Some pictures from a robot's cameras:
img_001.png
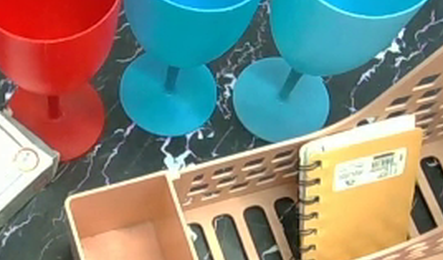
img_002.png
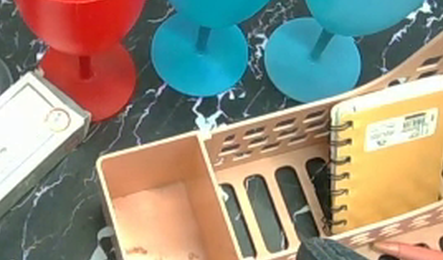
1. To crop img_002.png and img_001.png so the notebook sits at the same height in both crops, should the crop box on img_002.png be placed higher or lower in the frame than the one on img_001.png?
higher
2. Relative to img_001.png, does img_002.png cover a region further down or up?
down
